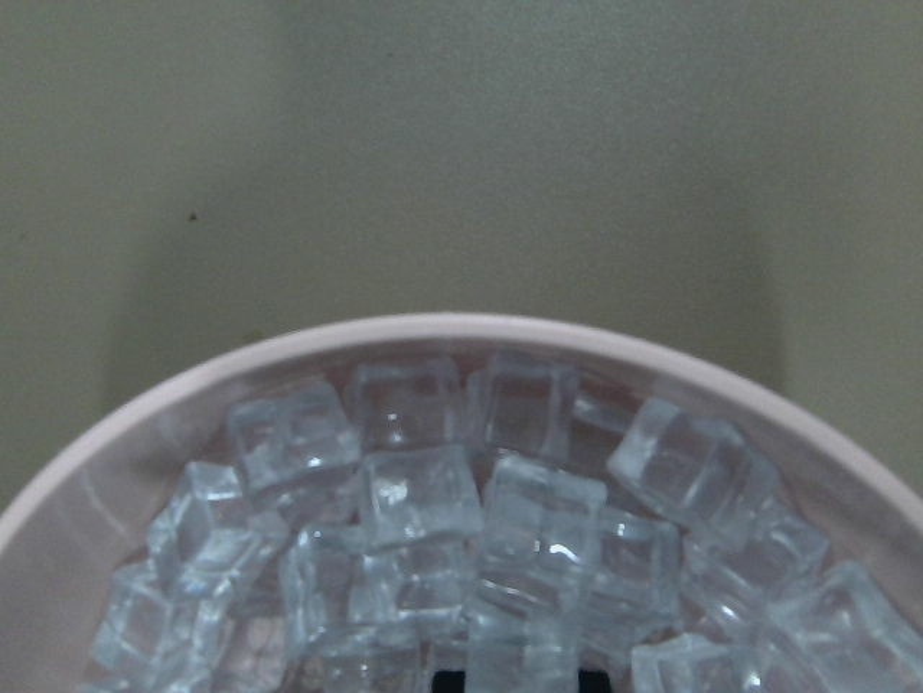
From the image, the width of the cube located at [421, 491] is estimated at 26 mm.
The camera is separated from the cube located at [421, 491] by 148 mm.
